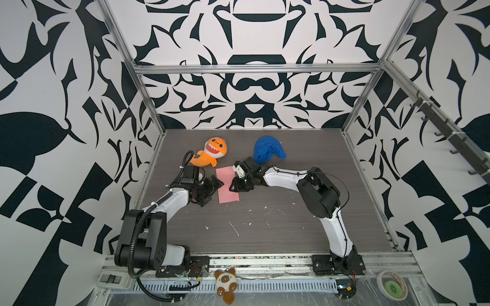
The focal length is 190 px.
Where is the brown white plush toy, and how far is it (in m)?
(226, 281), 0.696 m
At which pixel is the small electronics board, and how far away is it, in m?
(347, 289), 0.713 m
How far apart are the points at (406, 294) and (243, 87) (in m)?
1.10
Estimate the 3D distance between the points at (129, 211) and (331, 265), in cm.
73.1
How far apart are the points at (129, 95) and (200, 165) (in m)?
0.50
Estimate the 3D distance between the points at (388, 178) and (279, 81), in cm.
71.8
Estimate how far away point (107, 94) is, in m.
0.79
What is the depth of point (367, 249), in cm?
80.1
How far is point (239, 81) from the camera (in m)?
1.04
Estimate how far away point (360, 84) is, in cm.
103.1
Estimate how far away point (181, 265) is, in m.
0.64
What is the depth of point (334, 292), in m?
0.70
